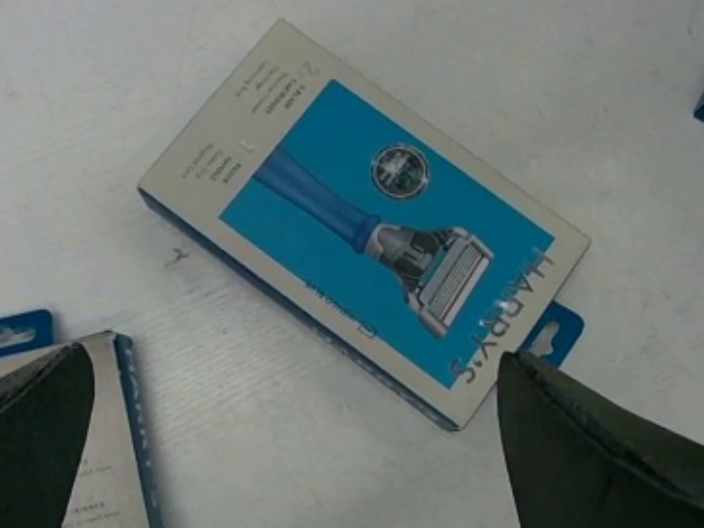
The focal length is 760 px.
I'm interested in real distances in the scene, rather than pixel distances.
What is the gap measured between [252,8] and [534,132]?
167 millimetres

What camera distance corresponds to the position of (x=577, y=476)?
10.5 cm

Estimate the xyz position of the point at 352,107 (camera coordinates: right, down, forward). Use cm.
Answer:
(0.0, -7.6, 37.0)

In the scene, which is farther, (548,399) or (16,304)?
(16,304)

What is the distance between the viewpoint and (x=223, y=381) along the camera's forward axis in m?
0.371

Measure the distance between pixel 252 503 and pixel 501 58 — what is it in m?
0.268

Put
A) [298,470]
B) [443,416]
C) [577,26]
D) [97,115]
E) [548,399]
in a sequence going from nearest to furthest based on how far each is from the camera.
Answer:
[548,399]
[443,416]
[298,470]
[97,115]
[577,26]

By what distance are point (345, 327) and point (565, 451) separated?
9.44 inches

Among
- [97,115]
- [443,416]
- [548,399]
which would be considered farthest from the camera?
[97,115]

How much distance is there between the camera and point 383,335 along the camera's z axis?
34.8 centimetres

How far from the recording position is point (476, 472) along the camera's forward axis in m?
0.372

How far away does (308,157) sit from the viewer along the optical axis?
0.363 meters

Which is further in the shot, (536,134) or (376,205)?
(536,134)

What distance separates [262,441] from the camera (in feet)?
1.204

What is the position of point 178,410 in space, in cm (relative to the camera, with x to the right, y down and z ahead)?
(-8.4, 7.2, 36.6)

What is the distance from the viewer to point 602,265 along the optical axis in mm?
400

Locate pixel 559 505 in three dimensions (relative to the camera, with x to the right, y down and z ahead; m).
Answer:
(0.031, 0.036, 0.113)

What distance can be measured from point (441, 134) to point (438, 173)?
20 mm

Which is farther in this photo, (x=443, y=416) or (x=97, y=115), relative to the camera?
(x=97, y=115)

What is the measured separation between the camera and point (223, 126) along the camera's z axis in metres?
0.363

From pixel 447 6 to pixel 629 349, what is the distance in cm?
20.8

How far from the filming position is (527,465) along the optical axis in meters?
0.131

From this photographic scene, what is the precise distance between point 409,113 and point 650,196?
0.464 ft
